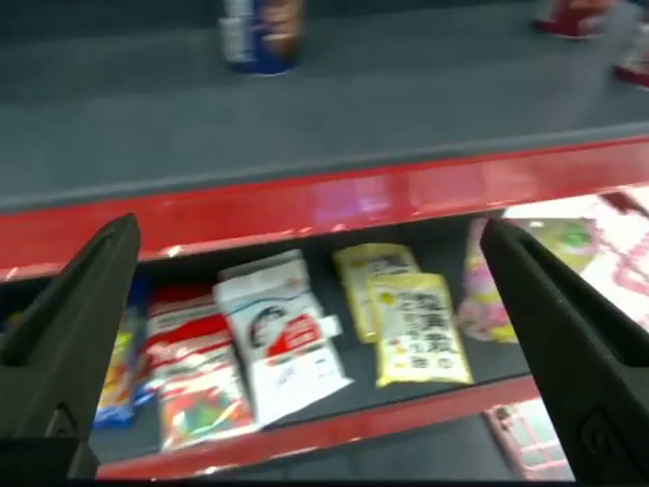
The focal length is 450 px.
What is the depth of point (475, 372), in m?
0.657
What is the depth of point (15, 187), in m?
0.288
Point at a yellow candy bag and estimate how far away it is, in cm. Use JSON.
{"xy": [421, 352], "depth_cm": 65.1}
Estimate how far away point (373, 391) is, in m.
0.635
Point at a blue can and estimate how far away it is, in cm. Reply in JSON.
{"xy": [261, 22], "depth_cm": 37.2}
